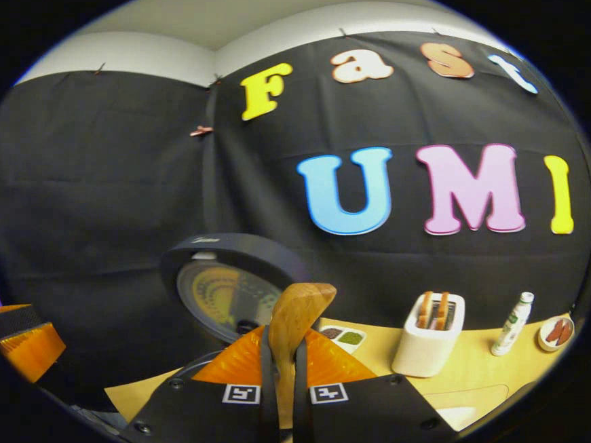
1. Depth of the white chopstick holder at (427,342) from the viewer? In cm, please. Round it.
Roughly 30 cm.
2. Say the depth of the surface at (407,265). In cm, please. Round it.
The camera is 64 cm from the surface at (407,265).
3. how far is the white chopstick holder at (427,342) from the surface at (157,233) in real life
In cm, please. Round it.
Approximately 112 cm.
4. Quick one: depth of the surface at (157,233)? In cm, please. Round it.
It's roughly 90 cm from the lens.
